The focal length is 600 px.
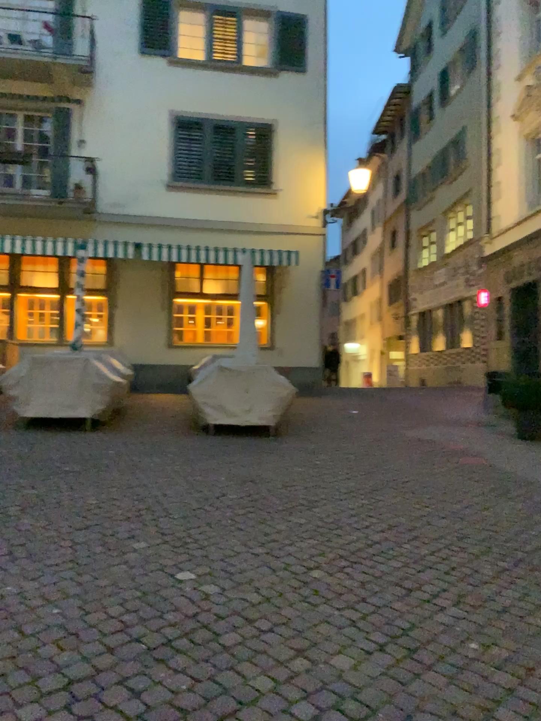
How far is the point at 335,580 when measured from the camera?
335cm

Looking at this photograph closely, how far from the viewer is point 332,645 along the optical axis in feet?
8.73

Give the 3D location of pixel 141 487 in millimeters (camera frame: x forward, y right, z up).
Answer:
(4867, -1044, -1094)

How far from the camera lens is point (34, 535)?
3.77 meters

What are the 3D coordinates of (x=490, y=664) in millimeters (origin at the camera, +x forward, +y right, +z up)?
(2559, 944, -1334)

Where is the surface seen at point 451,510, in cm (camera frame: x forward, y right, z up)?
(472, 143, -124)

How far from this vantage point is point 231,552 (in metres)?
3.68

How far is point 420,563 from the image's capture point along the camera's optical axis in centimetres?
363

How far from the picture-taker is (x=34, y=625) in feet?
8.84

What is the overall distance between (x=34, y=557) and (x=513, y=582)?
273 cm

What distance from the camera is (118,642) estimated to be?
102 inches

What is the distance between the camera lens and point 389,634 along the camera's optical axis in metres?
2.78

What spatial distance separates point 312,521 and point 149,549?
1.26 meters

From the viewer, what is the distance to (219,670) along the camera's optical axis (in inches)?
95.3
